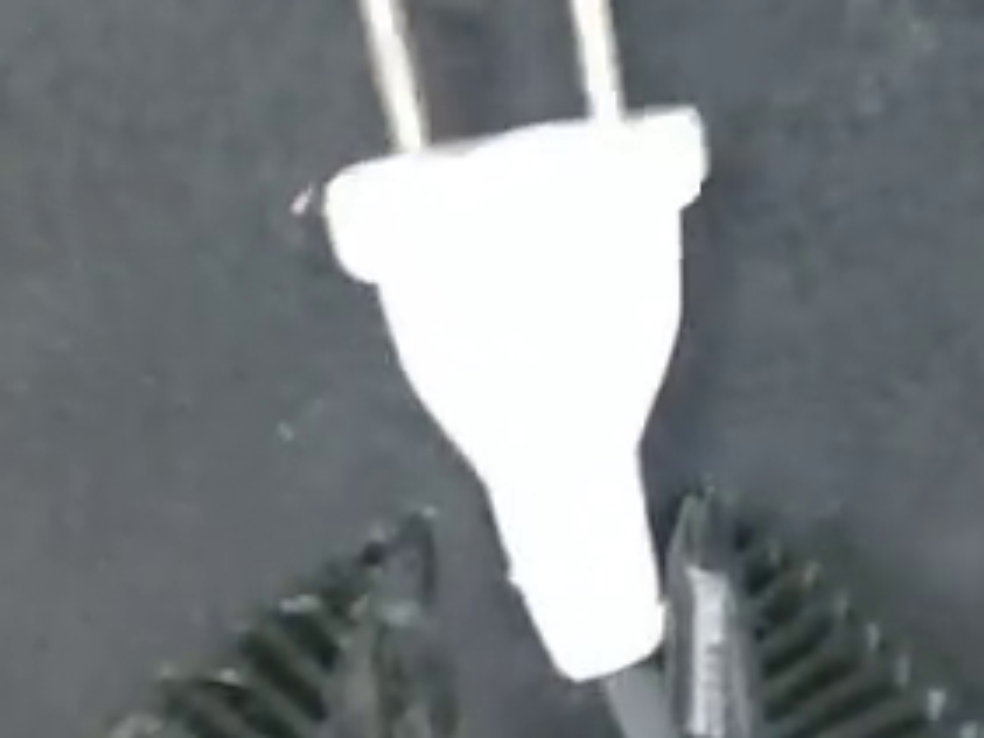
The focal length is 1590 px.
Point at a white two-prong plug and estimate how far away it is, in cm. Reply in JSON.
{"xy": [523, 267], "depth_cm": 10.6}
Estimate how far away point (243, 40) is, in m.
0.113
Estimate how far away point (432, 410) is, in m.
0.115
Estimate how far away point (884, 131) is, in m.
0.107
